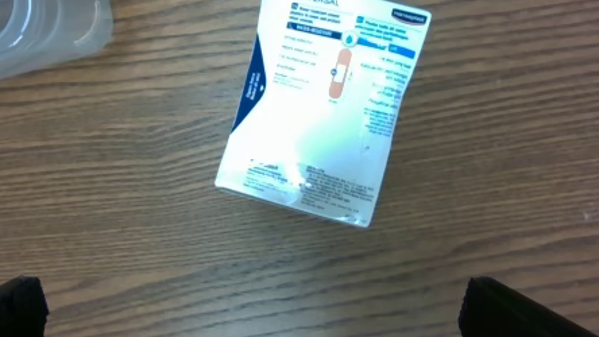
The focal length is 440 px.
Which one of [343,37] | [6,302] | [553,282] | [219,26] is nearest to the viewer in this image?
[6,302]

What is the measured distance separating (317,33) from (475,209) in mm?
135

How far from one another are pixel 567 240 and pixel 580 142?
55mm

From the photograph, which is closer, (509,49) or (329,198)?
(329,198)

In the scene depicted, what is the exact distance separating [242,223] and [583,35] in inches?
8.26

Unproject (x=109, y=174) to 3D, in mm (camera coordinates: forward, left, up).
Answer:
(260, 117, -4)

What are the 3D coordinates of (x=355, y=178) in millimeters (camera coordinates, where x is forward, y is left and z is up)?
(215, -26, -5)

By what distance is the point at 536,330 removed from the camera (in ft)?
0.251

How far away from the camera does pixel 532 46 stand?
9.55 inches

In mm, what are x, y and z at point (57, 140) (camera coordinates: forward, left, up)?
(257, 151, 17)

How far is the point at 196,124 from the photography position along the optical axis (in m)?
0.253

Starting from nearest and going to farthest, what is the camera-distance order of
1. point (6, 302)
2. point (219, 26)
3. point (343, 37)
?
point (6, 302) < point (343, 37) < point (219, 26)

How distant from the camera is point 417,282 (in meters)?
0.268

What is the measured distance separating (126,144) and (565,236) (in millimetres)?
256

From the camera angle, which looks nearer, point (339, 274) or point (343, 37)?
point (343, 37)

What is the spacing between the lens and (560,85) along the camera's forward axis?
0.808 feet

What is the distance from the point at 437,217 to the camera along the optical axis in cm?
26.1

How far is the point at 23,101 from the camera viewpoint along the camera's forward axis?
253 millimetres

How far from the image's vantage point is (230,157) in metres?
0.215

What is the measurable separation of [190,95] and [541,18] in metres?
0.194

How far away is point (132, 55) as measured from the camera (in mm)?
246

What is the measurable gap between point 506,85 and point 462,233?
8.5 centimetres

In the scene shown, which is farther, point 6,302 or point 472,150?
point 472,150
